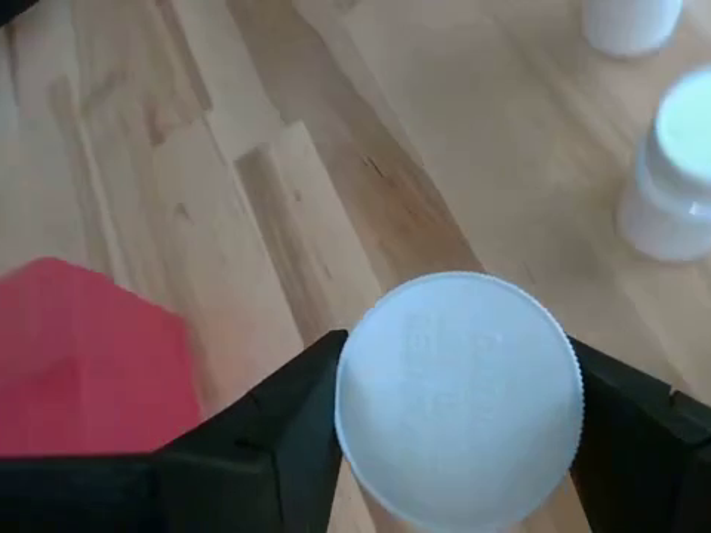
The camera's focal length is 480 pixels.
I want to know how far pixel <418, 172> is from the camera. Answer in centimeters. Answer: 22.7cm from the camera.
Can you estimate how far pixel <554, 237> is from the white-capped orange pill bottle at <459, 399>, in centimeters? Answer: Estimated: 13.4cm.
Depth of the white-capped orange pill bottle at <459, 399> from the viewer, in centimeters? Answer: The depth is 8.4cm.
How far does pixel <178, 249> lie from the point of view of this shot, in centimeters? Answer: Maybe 26.7cm.
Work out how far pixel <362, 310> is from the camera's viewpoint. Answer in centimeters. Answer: 21.9cm from the camera.
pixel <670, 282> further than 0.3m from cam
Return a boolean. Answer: false
